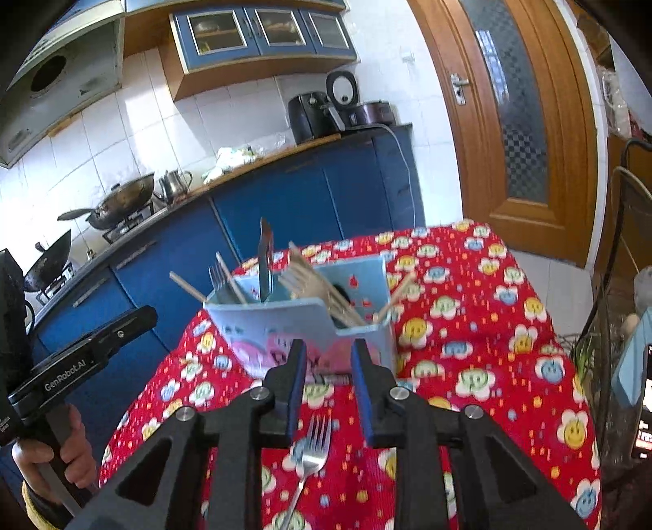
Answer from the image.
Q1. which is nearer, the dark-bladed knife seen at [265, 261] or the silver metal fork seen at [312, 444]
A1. the silver metal fork

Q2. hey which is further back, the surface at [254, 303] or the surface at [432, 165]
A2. the surface at [432, 165]

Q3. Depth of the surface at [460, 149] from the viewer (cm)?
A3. around 110.6 cm

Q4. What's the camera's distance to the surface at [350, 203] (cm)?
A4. around 110.0 cm

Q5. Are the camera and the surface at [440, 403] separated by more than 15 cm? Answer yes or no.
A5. yes

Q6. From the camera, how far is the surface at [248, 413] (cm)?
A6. around 6.5 cm

